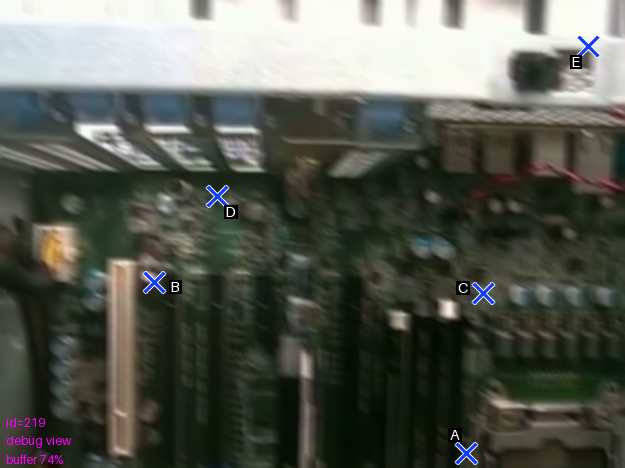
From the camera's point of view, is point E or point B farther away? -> point B
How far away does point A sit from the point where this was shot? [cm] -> 31.5
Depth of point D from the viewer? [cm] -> 31.3
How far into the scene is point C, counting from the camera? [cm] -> 31.9
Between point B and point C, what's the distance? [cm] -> 14.9
